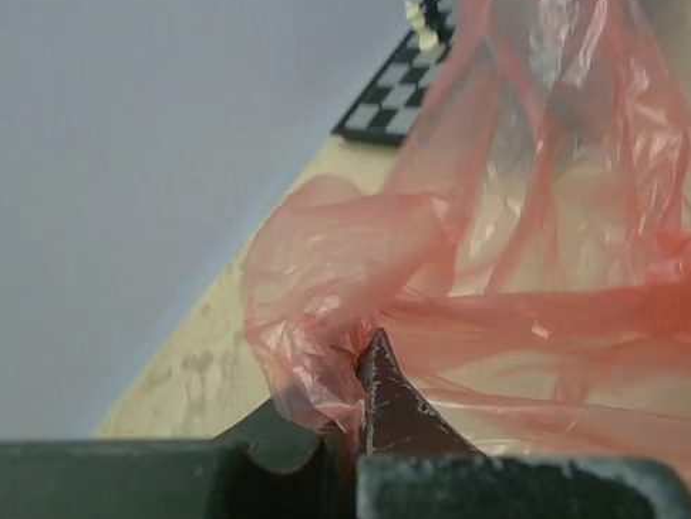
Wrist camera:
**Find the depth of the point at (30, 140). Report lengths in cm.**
56.3

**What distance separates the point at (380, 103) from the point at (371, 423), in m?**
0.622

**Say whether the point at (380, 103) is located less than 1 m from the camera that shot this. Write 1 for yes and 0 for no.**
1

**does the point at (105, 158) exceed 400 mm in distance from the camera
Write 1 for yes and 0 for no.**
1

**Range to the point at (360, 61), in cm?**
76.6

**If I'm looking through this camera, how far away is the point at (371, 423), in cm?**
8.5

